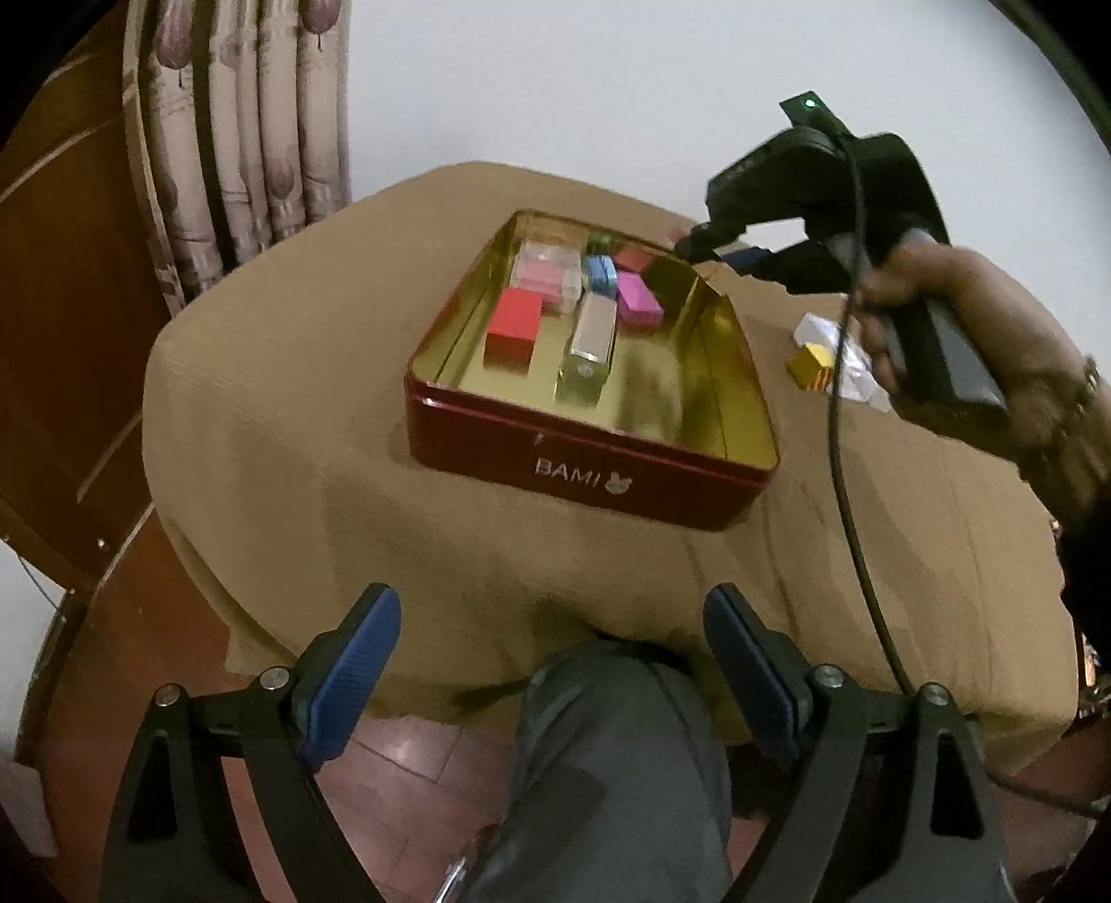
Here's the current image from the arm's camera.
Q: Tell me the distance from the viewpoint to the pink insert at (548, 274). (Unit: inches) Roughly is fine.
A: Approximately 12 inches.
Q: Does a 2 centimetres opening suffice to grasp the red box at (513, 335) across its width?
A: Nope.
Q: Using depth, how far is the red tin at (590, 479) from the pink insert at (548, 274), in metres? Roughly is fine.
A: Approximately 0.18 metres.
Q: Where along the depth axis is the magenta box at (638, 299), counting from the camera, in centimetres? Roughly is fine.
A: Approximately 32 centimetres.
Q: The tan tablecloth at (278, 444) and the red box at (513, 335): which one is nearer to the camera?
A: The tan tablecloth.
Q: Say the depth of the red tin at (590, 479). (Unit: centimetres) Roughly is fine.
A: Approximately 20 centimetres.
